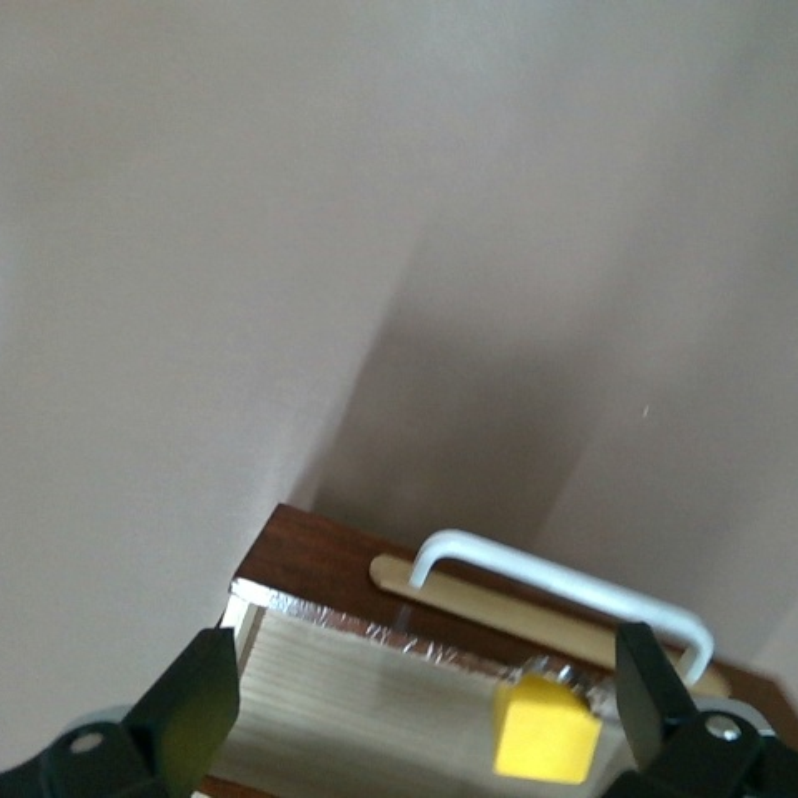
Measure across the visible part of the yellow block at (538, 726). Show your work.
Real size ≈ 5.2 cm
Edges: (495, 721), (597, 735)
Size in the image = √((597 − 495)² + (735 − 721)²) = 103 px
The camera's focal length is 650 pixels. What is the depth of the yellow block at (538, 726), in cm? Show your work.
Depth = focal length × real size / size in the image = 650 × 5.2 / 103 = 32.8 cm
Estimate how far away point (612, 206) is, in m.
0.409
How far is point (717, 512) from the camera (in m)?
0.478
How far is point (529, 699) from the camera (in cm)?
32.6
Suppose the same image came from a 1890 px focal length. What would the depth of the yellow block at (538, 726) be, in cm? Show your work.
Depth = focal length × real size / size in the image = 1890 × 5.2 / 103 = 95.4 cm
